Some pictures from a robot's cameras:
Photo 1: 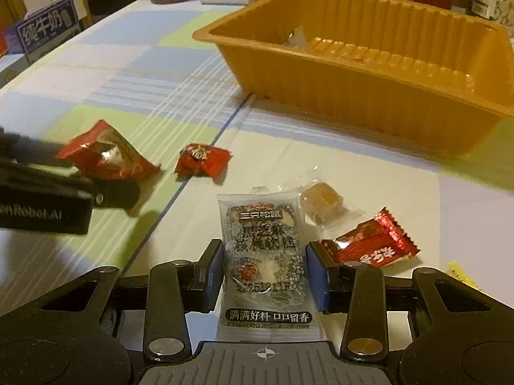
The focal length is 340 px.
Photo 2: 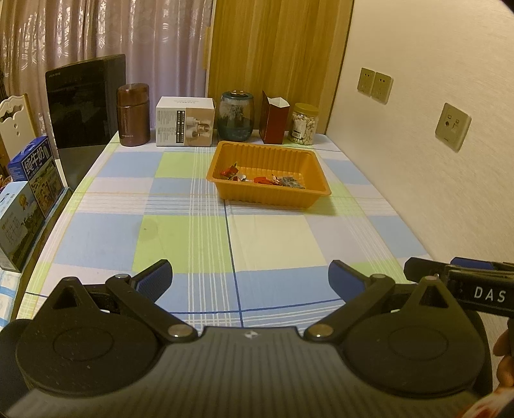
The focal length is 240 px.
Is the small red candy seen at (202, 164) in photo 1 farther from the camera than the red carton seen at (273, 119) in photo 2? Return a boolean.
False
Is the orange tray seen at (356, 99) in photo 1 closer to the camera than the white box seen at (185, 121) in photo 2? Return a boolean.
True
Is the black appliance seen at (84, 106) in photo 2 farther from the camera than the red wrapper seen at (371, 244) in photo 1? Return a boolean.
True
